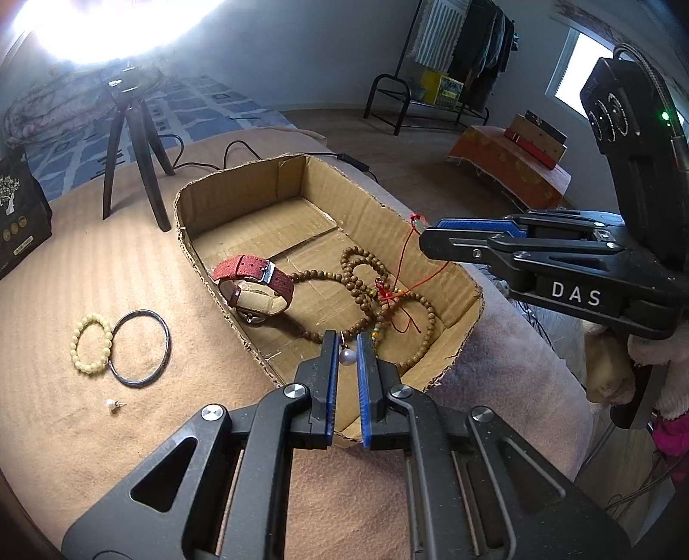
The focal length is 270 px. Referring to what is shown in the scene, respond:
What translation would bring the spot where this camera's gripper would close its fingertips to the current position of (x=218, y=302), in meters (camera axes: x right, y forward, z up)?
(-0.079, 0.021, 0.016)

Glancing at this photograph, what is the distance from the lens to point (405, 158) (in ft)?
4.382

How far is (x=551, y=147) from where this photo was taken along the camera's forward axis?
1.154m

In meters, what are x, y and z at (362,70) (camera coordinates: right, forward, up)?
(0.129, 1.577, 1.529)

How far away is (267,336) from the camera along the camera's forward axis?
0.205 m

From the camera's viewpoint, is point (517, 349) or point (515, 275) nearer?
point (515, 275)

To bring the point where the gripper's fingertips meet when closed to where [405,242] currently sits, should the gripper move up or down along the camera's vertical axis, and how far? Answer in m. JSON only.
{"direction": "up", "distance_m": 0.064}

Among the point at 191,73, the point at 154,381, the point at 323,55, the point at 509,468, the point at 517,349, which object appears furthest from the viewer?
the point at 323,55

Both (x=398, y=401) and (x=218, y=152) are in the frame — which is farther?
(x=218, y=152)

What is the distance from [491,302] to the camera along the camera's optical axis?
0.299 meters

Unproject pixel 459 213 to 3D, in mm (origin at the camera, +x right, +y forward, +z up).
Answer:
(505, 1076, 258)

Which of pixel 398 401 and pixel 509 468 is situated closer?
pixel 509 468

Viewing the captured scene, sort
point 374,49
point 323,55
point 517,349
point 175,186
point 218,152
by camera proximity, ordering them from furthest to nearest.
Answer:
point 374,49
point 323,55
point 218,152
point 175,186
point 517,349

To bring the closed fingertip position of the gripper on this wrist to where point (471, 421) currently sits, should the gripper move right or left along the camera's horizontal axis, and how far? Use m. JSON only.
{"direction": "right", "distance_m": 0.038}

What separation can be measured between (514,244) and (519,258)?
0.045 ft

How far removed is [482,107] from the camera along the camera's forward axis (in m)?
1.833

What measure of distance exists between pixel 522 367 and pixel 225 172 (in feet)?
1.276

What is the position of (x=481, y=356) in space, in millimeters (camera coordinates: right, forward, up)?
(141, 239, -87)

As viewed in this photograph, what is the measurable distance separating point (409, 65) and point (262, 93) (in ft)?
3.413

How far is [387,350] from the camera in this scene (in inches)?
8.47

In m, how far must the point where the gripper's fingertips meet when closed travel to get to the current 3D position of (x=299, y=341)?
0.088

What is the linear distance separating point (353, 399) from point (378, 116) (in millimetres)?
2057

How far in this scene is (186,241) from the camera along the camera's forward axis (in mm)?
185

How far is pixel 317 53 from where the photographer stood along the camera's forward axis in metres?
1.304

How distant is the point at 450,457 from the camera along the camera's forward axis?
5.0 centimetres

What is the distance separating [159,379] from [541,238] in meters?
0.289

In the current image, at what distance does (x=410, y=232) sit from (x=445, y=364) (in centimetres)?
13.3
